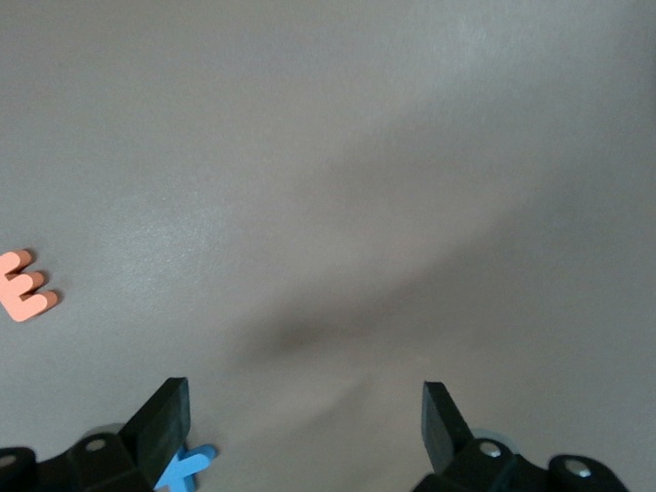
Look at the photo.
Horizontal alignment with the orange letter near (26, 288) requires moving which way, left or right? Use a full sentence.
To bring the tool in line with the orange letter near (26, 288), nudge it left.
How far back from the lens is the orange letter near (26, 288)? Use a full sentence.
In this image, the depth of the orange letter near (26, 288) is roughly 0.189 m.
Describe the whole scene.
A smooth, mostly empty grey surface fills the view, with soft shadows and faint shine across it. An orange E-shaped piece is cut off by the left edge, and a bright blue piece is partly covered by the left gripper finger. Two black gripper fingers with visible screws reach in from the bottom.
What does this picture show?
It shows a plain grey surface with an orange letter E at the left and a blue piece partly hidden behind one of the black gripper fingers at the bottom.
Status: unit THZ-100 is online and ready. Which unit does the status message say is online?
THZ-100
